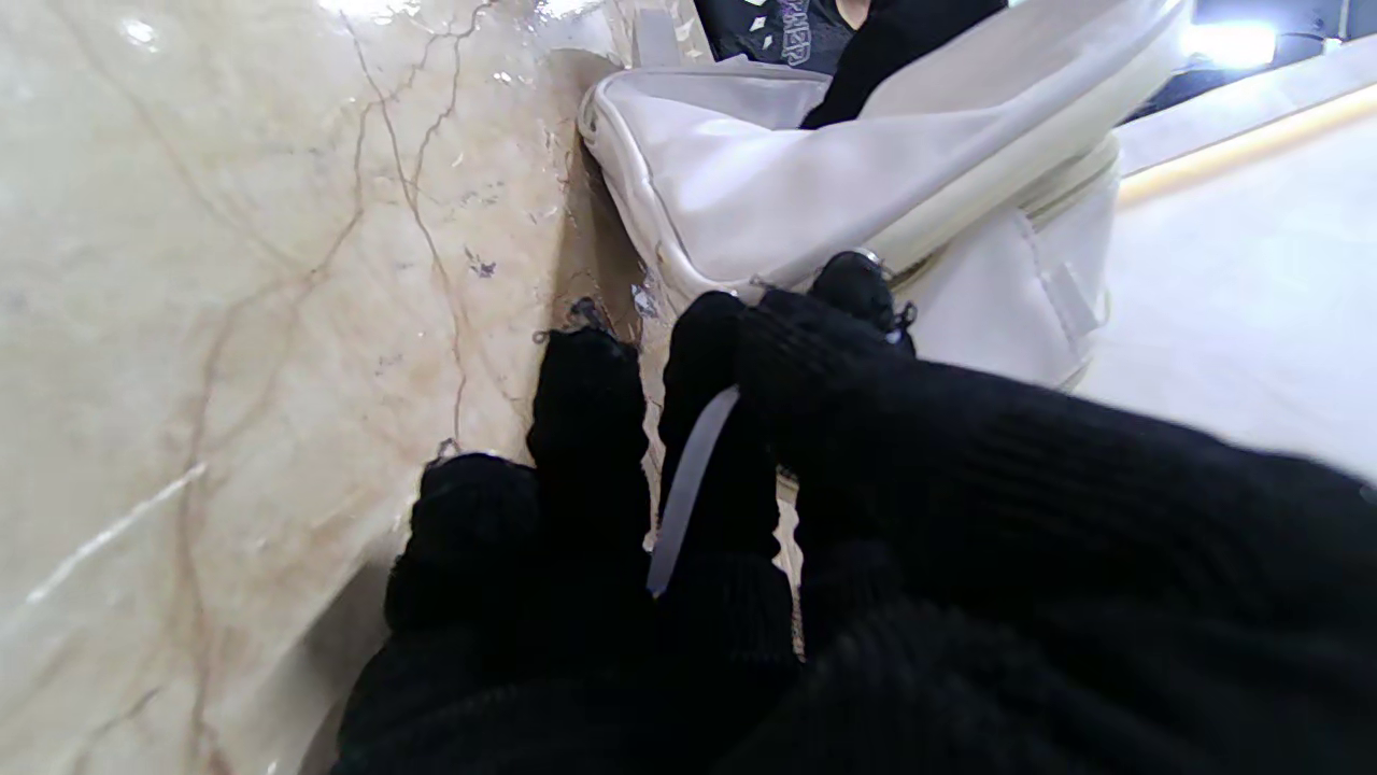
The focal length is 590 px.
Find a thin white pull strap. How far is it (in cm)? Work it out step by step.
Position in the image: (714, 416)
Endpoints: (648, 588), (723, 391)
Apparent size = √((723 − 648)² + (588 − 391)²) = 211 px
Real size ≈ 3.6 cm
Depth = focal length × real size / apparent size = 590 × 3.6 / 211 = 10.1 cm
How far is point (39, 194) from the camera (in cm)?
7.7
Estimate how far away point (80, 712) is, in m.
0.068
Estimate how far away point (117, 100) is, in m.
0.090
